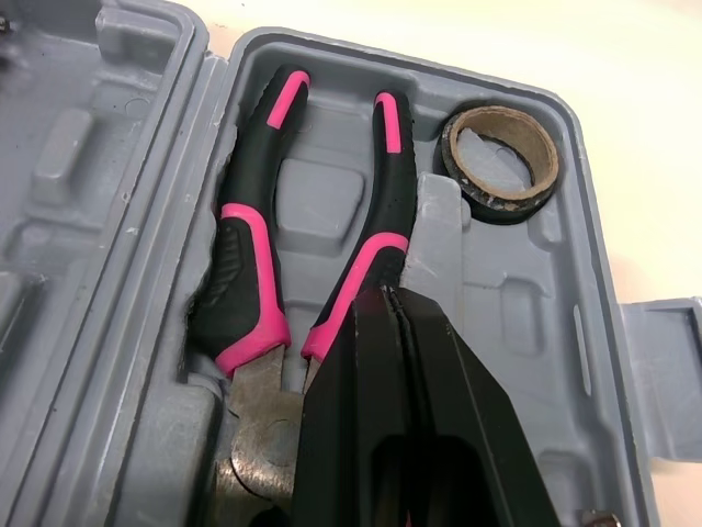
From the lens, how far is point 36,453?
0.247ft

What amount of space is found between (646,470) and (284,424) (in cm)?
8.1

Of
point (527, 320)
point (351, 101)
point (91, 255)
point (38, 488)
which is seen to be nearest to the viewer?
point (38, 488)

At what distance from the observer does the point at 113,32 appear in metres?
0.123

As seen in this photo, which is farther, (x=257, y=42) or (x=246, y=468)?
(x=257, y=42)

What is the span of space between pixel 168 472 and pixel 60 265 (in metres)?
0.053

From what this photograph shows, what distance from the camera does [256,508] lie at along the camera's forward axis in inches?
3.28

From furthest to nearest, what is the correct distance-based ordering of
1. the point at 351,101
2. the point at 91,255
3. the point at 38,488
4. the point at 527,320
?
the point at 351,101
the point at 527,320
the point at 91,255
the point at 38,488

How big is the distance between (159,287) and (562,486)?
102 mm

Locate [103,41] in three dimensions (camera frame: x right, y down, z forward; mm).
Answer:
(-71, -65, 122)

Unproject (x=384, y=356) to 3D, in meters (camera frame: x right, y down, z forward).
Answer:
(0.005, 0.014, 0.067)

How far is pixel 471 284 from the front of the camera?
116 millimetres

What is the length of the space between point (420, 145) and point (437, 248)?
0.142ft

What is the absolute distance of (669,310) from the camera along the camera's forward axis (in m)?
0.104

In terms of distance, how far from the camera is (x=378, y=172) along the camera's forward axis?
123 millimetres

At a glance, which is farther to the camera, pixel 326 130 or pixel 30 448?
pixel 326 130

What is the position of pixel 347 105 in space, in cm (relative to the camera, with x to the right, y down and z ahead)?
(-0.1, -5.2, 13.7)

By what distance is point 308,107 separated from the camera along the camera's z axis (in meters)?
0.134

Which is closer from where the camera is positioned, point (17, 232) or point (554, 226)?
point (17, 232)

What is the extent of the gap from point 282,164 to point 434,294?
0.056 metres

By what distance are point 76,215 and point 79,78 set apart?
1.80 inches

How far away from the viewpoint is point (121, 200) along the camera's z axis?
0.098m

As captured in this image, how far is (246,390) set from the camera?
3.57 inches
